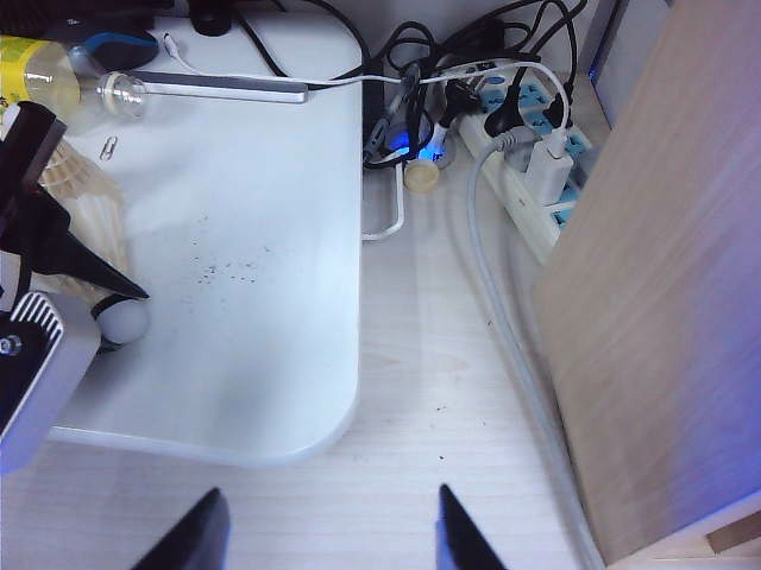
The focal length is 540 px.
[request] Suppose the bottle seen at [38, 74] was accidentally set down in the power strip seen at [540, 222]'s spot. To return it, should it go right or left in this view?
(A) right (B) left
[reply] (B) left
[request] From the viewpoint of someone looking out from the camera, is the power strip on their left or right?
(A) left (B) right
[reply] (B) right
[request] If you scatter-plot the objects' pixel coordinates on matplotlib's default y-up axes without inverting them, which of the bottle seen at [38, 74] or the power strip is plotted higher?
(A) the power strip (B) the bottle
[reply] (A) the power strip
